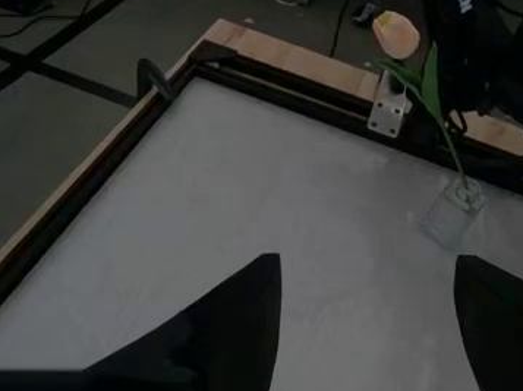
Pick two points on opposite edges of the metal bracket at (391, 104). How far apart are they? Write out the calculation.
Real size ≈ 5.8 cm
Endpoints: (375, 100), (409, 110)
Size in the image = √((409 − 375)² + (110 − 100)²) = 35 px
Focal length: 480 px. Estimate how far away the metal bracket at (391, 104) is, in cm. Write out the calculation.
Depth = focal length × real size / size in the image = 480 × 5.8 / 35 = 79.5 cm
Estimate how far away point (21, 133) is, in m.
1.633
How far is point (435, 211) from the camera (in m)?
0.618
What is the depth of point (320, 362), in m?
0.489
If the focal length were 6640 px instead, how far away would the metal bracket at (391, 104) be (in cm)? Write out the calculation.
Depth = focal length × real size / size in the image = 6640 × 5.8 / 35 = 1100.3 cm
